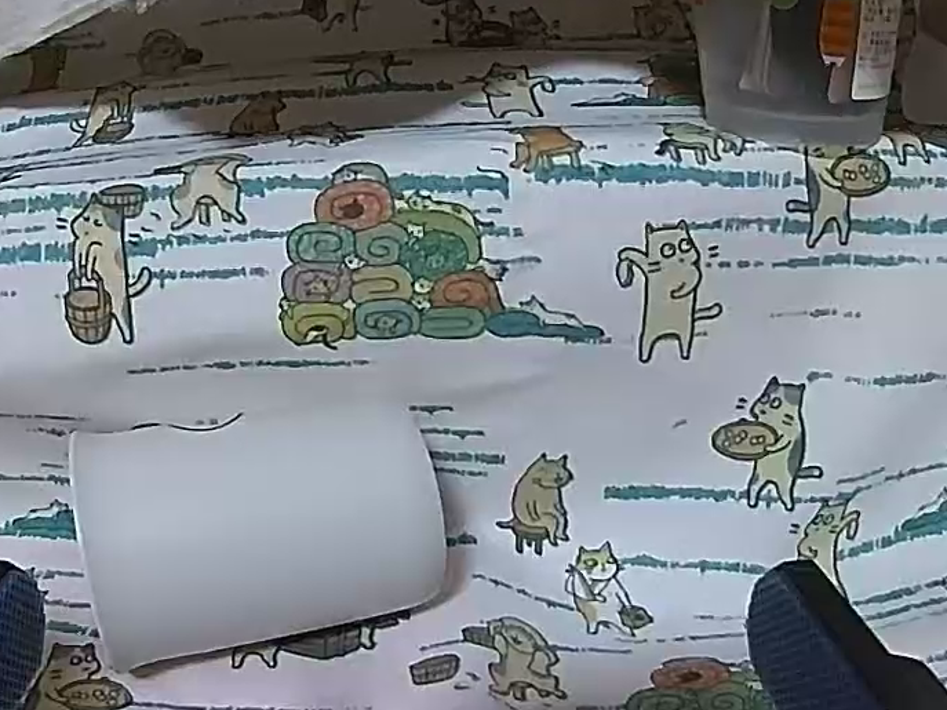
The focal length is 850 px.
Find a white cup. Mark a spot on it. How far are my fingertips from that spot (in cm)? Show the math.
Where the fingertips would meet: at (406, 553), depth ≈ 12.9 cm
White cup: at (257, 535), depth ≈ 24.0 cm
Forward = object depth − fingertip depth = 24.0 − 12.9 = 11.1 cm
Right of the fingertips ≈ -4.3 cm
Down from the fingertips ≈ 2.6 cm
Total distance = √(forward² + right² + down²) = √(11.1² + (-4.3)² + 2.6²) = 12.2 cm
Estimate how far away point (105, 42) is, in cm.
41.5
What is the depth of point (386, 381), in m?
0.294
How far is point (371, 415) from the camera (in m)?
0.269
